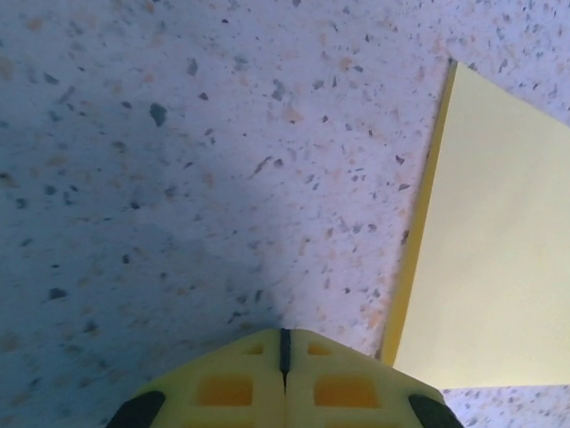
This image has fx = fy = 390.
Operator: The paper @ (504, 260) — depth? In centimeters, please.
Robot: 13.1 cm
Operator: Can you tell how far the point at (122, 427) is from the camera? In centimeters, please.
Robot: 5.5 cm
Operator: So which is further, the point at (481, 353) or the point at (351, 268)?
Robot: the point at (481, 353)
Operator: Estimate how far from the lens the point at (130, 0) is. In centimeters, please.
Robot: 7.2 cm
